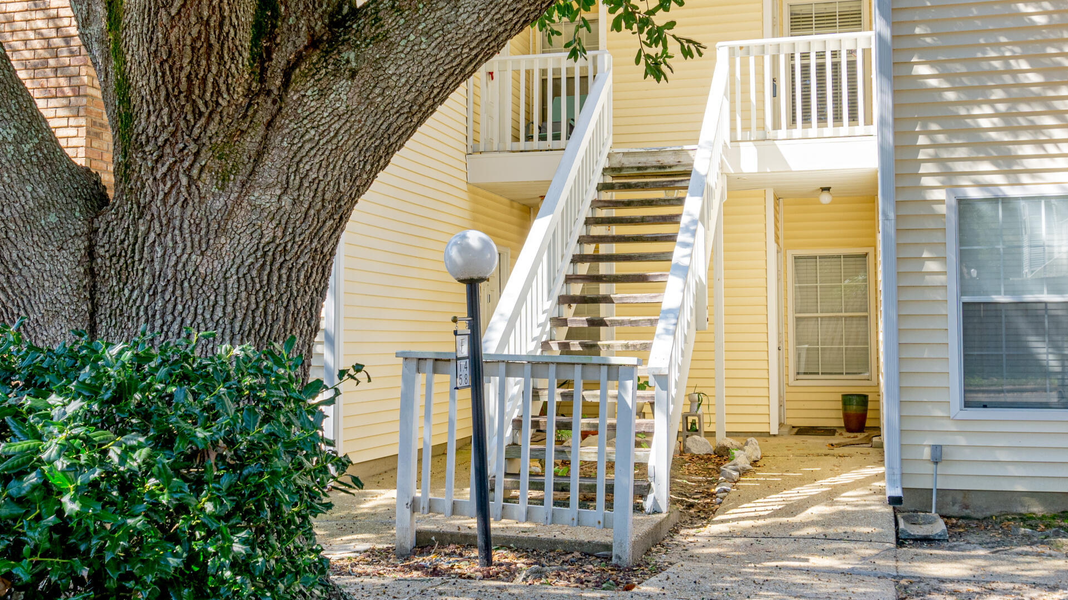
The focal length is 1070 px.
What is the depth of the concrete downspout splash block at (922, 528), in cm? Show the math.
Endpoints: (897, 526), (946, 527)
True span ≈ 32.8 cm
Apparent span = √((946 - 897)² + (527 - 526)²) = 49 px
Depth = focal length · true span / apparent span = 1070 · 32.8 / 49 = 716.2 cm
